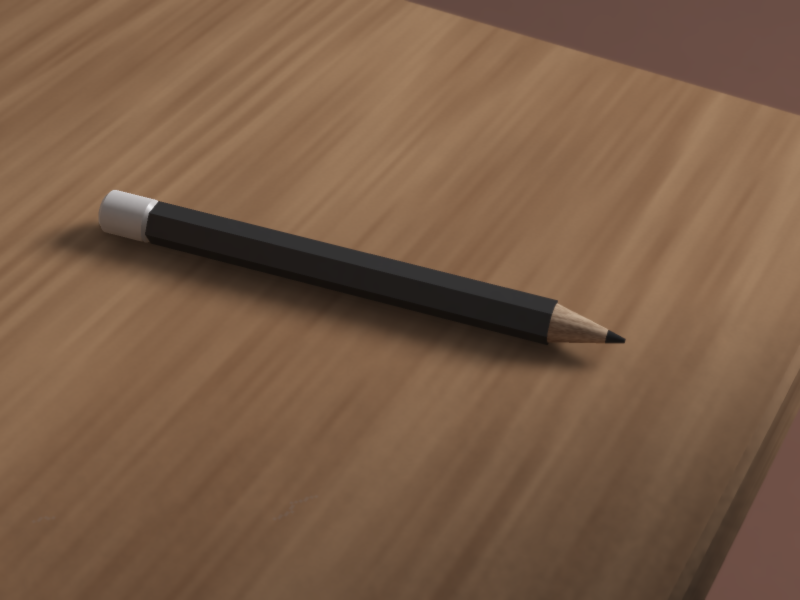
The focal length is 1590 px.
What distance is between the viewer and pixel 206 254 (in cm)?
35.9

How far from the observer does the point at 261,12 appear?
452 mm

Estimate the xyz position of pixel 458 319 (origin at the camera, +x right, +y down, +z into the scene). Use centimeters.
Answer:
(1.3, 0.4, 34.5)

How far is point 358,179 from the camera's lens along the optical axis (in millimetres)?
389

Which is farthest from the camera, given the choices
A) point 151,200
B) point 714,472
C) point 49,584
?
point 151,200

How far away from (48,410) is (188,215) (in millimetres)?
61

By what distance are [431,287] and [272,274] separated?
3.8cm

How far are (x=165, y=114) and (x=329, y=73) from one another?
4.7 centimetres

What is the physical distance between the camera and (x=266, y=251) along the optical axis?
35.2cm

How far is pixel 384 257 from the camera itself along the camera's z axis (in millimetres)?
349

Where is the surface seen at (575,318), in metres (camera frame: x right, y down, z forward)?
(0.037, 0.004, 0.338)

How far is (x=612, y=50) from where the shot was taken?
5.788 feet

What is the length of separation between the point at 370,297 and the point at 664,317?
6.5 cm

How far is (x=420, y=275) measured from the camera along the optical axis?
345mm

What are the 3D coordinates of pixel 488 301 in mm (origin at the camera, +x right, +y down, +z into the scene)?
(19, 0, 340)

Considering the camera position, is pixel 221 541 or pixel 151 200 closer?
pixel 221 541

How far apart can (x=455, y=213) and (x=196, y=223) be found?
6.4 cm

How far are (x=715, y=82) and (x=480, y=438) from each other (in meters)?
1.461

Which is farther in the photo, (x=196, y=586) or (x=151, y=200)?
(x=151, y=200)

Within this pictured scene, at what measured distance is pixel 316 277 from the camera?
1.148 feet

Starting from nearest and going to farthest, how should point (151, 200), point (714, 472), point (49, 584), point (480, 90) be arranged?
point (49, 584), point (714, 472), point (151, 200), point (480, 90)

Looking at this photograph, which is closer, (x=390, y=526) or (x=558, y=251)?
(x=390, y=526)

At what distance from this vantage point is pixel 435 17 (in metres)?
0.454
